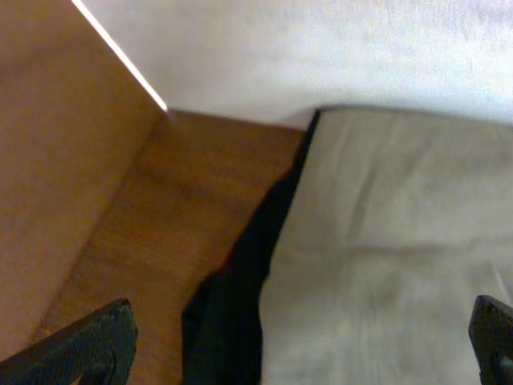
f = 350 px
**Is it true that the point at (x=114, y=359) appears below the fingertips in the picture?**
Yes.

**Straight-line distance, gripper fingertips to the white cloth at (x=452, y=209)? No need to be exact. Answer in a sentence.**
I estimate 14 cm.

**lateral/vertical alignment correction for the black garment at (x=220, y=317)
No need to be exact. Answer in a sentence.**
I'd say 5 cm left and 10 cm down.

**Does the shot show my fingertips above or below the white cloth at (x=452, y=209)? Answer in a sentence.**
The fingertips appear below the white cloth at (x=452, y=209) in the shot.

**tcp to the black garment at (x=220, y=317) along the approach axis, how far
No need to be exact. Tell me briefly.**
Roughly 9 cm.

